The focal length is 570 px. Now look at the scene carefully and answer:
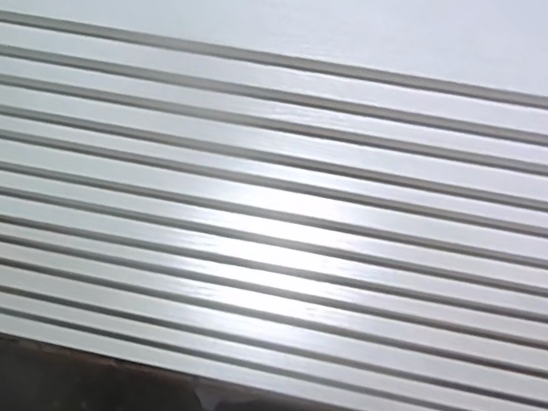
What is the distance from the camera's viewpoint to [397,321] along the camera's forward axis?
0.450 meters

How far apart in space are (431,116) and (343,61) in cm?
7.0

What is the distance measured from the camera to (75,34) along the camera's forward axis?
1.236 ft

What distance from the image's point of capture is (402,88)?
0.402 m

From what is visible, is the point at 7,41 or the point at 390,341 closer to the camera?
the point at 7,41

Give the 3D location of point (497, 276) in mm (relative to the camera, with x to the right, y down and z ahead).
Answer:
(154, 48, 442)

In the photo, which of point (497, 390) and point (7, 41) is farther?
point (497, 390)

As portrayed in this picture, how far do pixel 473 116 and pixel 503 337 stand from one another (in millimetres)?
168

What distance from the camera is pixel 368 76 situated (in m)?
0.400

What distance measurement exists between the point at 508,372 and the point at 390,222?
0.486 feet

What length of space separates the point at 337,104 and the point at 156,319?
21.3cm

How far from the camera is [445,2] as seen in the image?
426 millimetres

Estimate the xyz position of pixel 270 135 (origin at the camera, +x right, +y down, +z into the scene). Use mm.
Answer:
(-5, -51, 406)

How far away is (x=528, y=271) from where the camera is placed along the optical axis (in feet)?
1.451

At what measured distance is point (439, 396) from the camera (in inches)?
18.32

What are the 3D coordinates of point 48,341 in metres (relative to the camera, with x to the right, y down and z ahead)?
(-0.183, 0.109, 0.439)

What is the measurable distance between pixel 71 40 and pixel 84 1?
0.099 ft

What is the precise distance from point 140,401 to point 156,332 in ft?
2.942

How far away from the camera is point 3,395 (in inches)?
46.72

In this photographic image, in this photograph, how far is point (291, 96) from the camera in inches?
15.67
